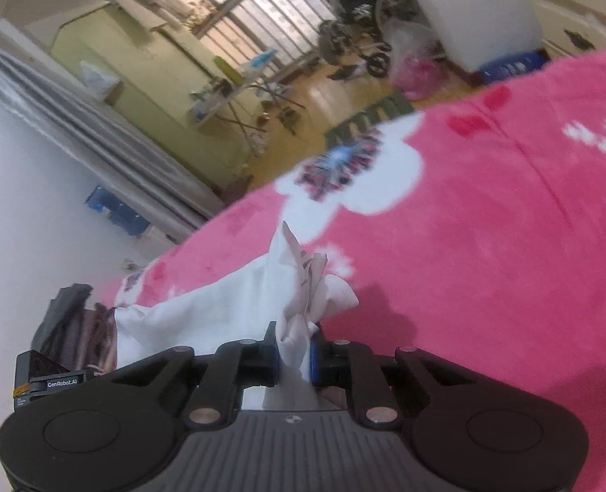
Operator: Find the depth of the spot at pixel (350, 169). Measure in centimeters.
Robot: 36 centimeters
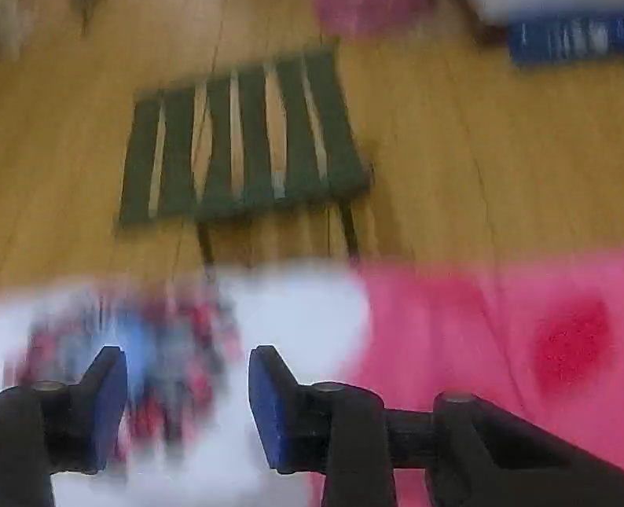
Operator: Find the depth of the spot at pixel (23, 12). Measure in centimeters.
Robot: 171 centimeters
